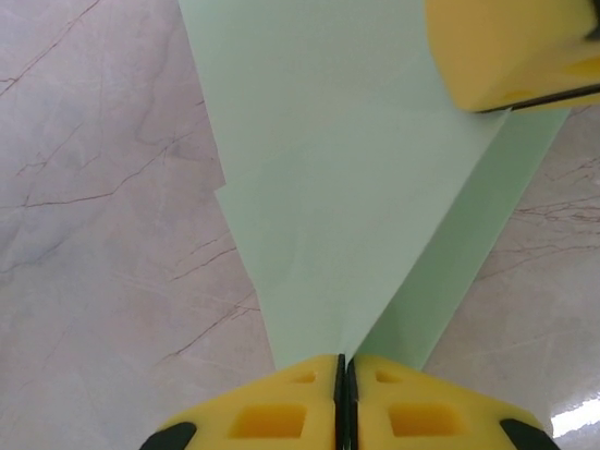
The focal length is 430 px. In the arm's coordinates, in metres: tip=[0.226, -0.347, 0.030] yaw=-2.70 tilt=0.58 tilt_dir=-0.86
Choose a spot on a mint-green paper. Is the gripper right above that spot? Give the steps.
Mint-green paper: pixel (368, 197)
Spot straight below the gripper: (355, 361)
Gap right in the image ≈ 0.004 m
Gap up in the image ≈ 0.040 m
Image right, in the arm's axes = (cos(yaw), sin(yaw)) = (cos(-2.70), sin(-2.70)) = (-0.904, -0.427)
Image up, in the arm's axes = (-sin(yaw), cos(yaw)) = (0.427, -0.904)
Move = gap right × image right + gap up × image up = 0.004 × (-0.904, -0.427) + 0.040 × (0.427, -0.904) = (0.013, -0.038) m
Goal = tip + move = (0.226, -0.347) + (0.013, -0.038) = (0.239, -0.385) m
Length of the move = √(0.013² + (-0.038)²) = 0.040 m
Lined up (within 0.02 m)? 0.040 ≥ 0.02, so no
